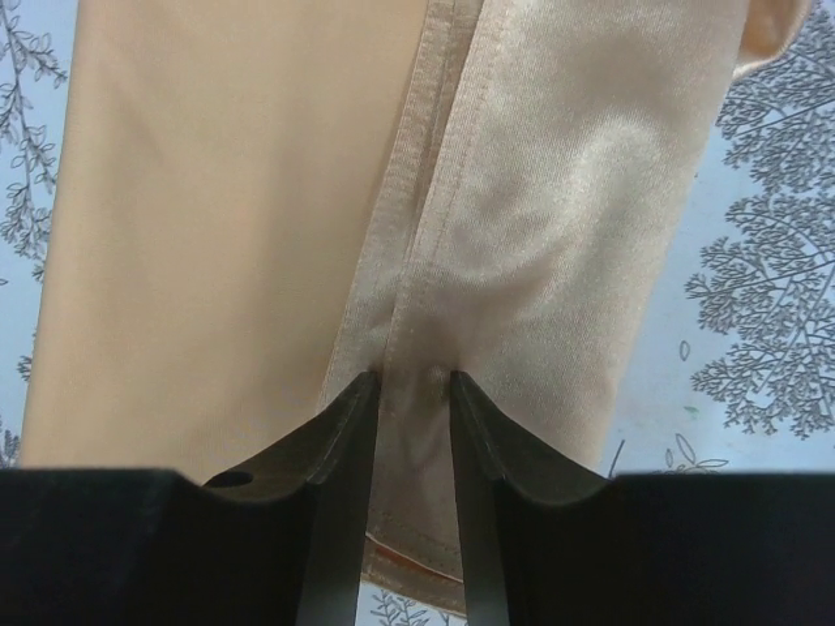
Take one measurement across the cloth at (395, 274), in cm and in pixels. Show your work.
Physical size ~ 18.0 cm
Opposite edges: (54, 229), (643, 307)
Size in the image = sqrt((643 - 54)**2 + (307 - 229)**2) = 594 px
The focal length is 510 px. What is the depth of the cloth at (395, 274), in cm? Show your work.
Distance = focal length * physical size / size in the image = 510 * 18.0 / 594 = 15.5 cm
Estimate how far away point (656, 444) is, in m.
0.152
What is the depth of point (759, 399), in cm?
14.7
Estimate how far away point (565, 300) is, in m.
0.144
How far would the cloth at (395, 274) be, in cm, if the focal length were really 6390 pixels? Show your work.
Distance = focal length * physical size / size in the image = 6390 * 18.0 / 594 = 193.6 cm
